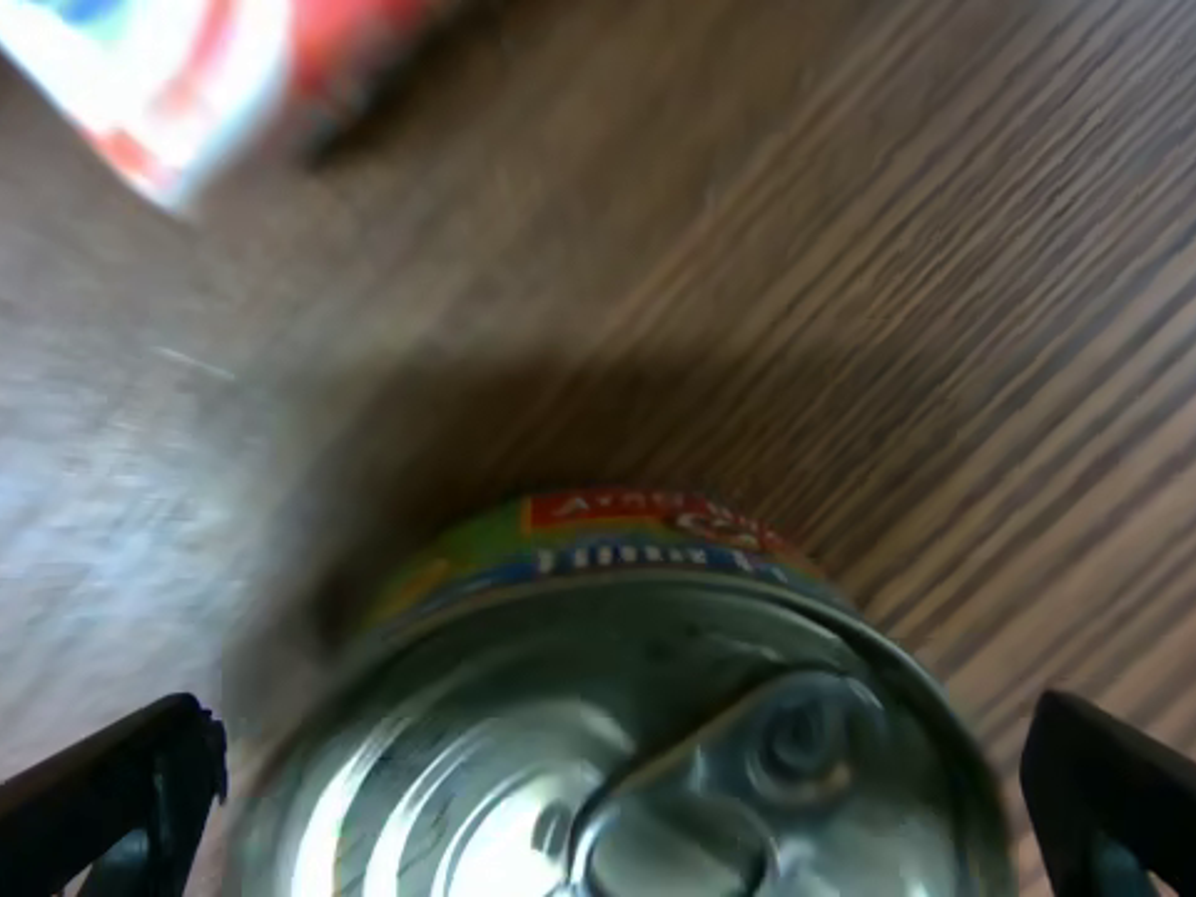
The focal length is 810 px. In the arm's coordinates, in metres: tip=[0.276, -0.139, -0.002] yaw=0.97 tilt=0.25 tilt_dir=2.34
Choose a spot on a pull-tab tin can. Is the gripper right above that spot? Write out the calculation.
Pull-tab tin can: at (609, 748)
Where the gripper would land: (613, 736)
Offset right in the image ≈ -0.001 m
Offset up in the image ≈ 0.009 m
Image right, in the arm's axes = (cos(yaw), sin(yaw)) = (cos(0.97), sin(0.97)) = (0.565, 0.825)
Image up, in the arm's axes = (-sin(yaw), cos(yaw)) = (-0.825, 0.565)
Move = offset right * image right + offset up * image up = -0.001 * (0.565, 0.825) + 0.009 * (-0.825, 0.565) = (-0.008, 0.004) m
New position = tip + move = (0.276, -0.139) + (-0.008, 0.004) = (0.268, -0.135) m
Distance to move = sqrt((-0.008)^2 + 0.004^2) = 0.009 m
Lined up (within 0.02 m)? 0.009 < 0.02, so yes
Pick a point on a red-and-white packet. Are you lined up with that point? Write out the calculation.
Red-and-white packet: at (198, 75)
Where the gripper would land: (613, 736)
Offset right in the image ≈ -0.031 m
Offset up in the image ≈ 0.067 m
Image right, in the arm's axes = (cos(yaw), sin(yaw)) = (cos(0.97), sin(0.97)) = (0.565, 0.825)
Image up, in the arm's axes = (-sin(yaw), cos(yaw)) = (-0.825, 0.565)
Move = offset right * image right + offset up * image up = -0.031 * (0.565, 0.825) + 0.067 * (-0.825, 0.565) = (-0.073, 0.012) m
New position = tip + move = (0.276, -0.139) + (-0.073, 0.012) = (0.203, -0.127) m
Distance to move = sqrt((-0.073)^2 + 0.012^2) = 0.074 m
Lined up (within 0.02 m)? 0.074 >= 0.02, so no
